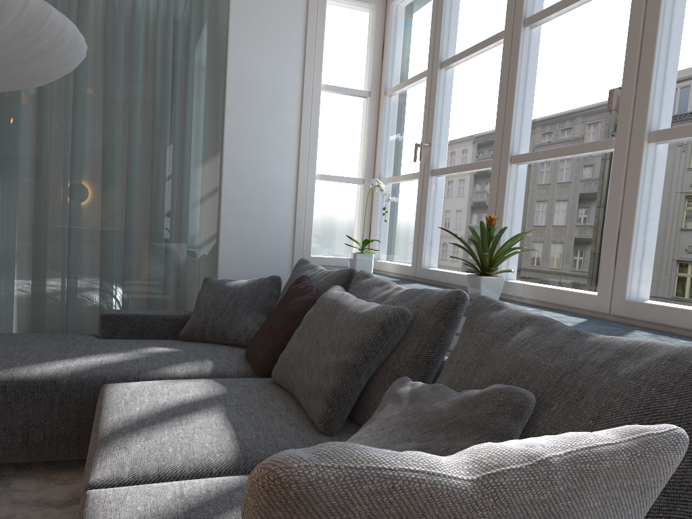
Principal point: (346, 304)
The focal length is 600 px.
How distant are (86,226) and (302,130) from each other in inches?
52.7

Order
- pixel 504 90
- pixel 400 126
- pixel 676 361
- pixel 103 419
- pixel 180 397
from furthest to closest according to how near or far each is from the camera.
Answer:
1. pixel 400 126
2. pixel 504 90
3. pixel 180 397
4. pixel 103 419
5. pixel 676 361

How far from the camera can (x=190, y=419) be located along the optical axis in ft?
5.87

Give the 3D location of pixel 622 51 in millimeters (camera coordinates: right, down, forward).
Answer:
(10644, -9747, 22985)

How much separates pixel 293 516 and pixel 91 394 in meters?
2.03

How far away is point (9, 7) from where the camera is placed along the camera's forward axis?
1.66 metres

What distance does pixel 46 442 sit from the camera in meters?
2.24

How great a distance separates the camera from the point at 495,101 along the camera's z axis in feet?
84.6

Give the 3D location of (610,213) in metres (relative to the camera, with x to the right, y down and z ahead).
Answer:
(0.84, -0.29, 1.90)

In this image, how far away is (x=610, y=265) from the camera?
1891 mm

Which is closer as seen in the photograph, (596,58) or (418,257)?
(418,257)

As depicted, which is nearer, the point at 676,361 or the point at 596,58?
the point at 676,361

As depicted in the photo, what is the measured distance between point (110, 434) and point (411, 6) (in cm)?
3584

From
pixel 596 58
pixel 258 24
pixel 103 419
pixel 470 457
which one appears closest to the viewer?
pixel 470 457

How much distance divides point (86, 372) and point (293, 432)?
104cm

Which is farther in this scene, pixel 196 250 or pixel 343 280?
pixel 196 250

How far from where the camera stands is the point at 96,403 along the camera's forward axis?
6.98ft

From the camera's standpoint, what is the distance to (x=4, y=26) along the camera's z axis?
5.58 ft

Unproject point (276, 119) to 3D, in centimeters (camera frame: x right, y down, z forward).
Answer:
(-41, -109, 351)

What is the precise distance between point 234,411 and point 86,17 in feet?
7.96

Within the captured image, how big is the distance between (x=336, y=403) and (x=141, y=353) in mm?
1253

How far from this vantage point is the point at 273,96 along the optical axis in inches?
137

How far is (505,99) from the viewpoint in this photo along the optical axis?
8.05 ft
